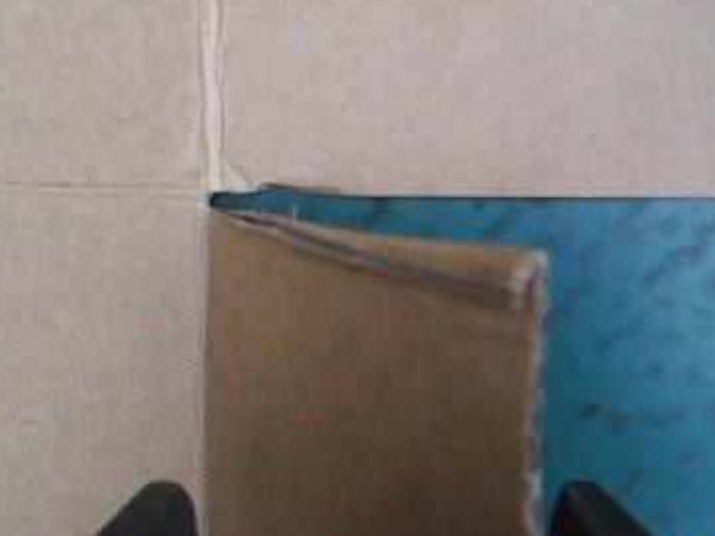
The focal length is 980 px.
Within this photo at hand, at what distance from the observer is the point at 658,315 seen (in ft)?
0.494

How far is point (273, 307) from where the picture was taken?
14.4 centimetres

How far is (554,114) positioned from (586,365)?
39 mm

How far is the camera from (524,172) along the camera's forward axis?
154 mm

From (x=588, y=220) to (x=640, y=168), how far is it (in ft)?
0.035

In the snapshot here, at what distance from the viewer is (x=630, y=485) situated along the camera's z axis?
152mm

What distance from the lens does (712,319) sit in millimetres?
149

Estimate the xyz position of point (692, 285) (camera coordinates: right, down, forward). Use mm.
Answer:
(51, 3, 149)

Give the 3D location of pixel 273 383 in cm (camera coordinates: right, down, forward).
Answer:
(-1.2, 1.7, 14.4)

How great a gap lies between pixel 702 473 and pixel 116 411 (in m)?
0.097

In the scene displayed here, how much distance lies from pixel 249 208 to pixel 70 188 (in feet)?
0.107

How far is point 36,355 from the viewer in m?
0.173

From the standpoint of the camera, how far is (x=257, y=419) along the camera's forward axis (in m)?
0.148

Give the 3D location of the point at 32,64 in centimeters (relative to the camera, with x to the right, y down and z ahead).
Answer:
(-5.6, -3.5, 17.1)

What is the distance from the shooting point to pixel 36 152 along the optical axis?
0.564 feet

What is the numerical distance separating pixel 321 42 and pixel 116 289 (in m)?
0.055

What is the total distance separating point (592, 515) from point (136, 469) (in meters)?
0.090

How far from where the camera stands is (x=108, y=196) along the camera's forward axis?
169 millimetres
